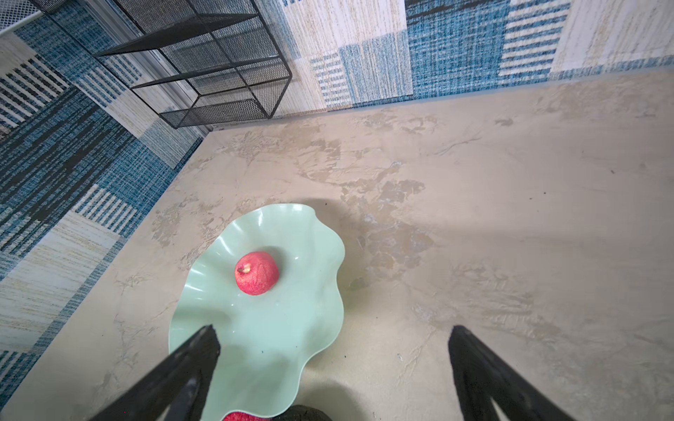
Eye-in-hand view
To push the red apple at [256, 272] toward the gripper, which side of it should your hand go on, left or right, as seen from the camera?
Left
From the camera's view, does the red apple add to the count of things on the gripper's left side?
Yes
